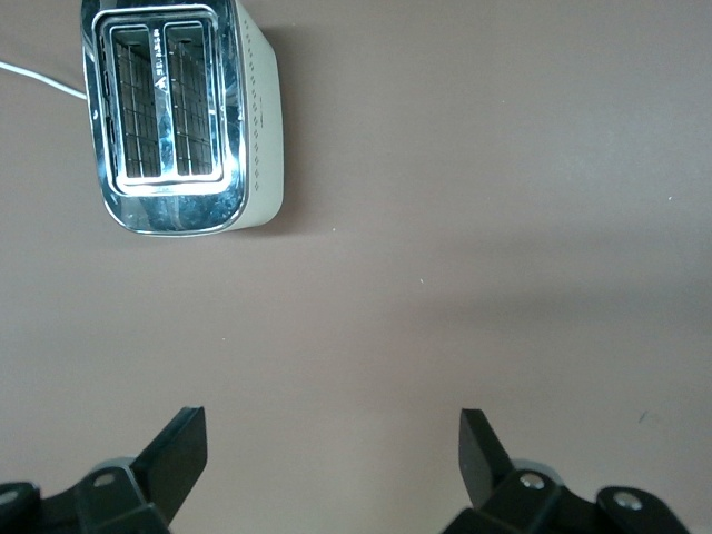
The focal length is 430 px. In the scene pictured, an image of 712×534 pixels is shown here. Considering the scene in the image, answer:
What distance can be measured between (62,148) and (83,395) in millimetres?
362

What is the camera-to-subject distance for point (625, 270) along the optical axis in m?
0.57

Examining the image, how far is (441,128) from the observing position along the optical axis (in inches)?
22.09

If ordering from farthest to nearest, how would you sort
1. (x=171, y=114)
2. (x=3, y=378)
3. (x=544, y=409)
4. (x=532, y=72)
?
(x=3, y=378)
(x=544, y=409)
(x=532, y=72)
(x=171, y=114)

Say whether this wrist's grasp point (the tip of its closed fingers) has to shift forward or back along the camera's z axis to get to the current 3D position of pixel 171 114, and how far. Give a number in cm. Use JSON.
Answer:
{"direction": "forward", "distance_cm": 24.9}

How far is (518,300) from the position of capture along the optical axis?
587 mm

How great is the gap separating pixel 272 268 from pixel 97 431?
14.79 inches

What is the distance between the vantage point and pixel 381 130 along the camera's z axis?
1.857 ft

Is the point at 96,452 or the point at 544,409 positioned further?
the point at 96,452

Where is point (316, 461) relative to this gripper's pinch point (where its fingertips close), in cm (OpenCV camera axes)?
(-5.4, 21.9, 47.4)

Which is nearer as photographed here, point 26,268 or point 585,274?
point 585,274

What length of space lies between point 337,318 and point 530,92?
39.1cm

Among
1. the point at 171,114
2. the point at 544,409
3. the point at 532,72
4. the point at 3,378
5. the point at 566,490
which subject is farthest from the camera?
the point at 3,378

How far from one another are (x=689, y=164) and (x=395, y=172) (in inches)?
14.87

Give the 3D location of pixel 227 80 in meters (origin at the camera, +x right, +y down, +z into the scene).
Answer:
(-0.124, -0.180, 0.403)

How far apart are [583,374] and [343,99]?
49.8cm

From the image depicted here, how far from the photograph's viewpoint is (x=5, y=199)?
0.61 meters

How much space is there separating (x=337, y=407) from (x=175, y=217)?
1.165 ft

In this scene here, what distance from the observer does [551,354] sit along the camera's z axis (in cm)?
59.5

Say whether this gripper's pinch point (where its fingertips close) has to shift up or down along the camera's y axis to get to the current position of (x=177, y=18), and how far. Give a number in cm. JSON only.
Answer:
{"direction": "up", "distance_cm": 29.8}

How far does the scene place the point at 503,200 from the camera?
0.57 m

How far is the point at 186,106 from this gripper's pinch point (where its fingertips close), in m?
0.40

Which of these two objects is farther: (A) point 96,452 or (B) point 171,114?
(A) point 96,452

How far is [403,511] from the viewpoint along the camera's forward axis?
643 mm

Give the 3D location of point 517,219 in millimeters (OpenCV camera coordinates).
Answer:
(210, -69, 572)

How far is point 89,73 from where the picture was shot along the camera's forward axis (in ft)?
1.35

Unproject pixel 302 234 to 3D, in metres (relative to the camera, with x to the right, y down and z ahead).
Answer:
(-0.079, -0.052, 0.592)
